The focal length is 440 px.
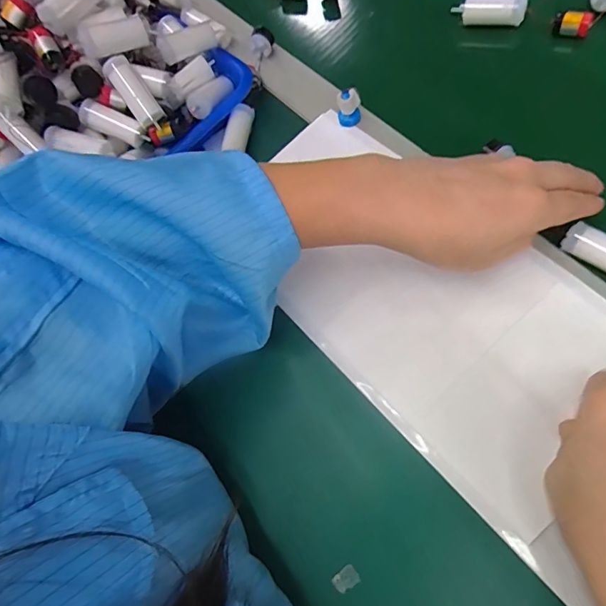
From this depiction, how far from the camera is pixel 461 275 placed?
290mm

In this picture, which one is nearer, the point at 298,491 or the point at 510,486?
the point at 510,486

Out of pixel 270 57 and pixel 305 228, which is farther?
pixel 270 57

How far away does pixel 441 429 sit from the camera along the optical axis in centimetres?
26.9

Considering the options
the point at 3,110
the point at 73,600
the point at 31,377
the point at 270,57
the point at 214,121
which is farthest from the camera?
the point at 270,57

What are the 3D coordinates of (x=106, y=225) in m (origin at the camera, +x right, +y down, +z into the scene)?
(-0.109, -0.043, 0.257)

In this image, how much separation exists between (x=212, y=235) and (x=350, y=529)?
0.22 meters

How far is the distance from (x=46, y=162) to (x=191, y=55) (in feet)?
0.68

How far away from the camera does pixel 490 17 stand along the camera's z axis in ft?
1.25

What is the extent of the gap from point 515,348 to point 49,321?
26.7 cm

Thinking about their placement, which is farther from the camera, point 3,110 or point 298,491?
point 3,110

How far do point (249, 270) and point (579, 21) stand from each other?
33.7 centimetres

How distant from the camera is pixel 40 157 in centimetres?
24.4

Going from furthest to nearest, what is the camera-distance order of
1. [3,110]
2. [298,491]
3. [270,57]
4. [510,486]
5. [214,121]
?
[270,57], [214,121], [3,110], [298,491], [510,486]

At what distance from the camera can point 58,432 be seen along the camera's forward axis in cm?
18.7

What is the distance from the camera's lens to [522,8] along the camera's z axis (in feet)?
1.21

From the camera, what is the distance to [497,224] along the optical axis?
0.23 m

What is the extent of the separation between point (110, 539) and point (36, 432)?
0.05m

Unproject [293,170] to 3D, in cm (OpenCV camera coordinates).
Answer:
(-0.4, -7.5, 25.8)

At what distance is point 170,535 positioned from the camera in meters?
0.21

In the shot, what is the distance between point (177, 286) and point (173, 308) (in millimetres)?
14

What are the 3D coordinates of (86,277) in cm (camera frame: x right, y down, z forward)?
(-10.7, -1.2, 22.7)

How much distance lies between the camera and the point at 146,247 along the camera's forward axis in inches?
10.45
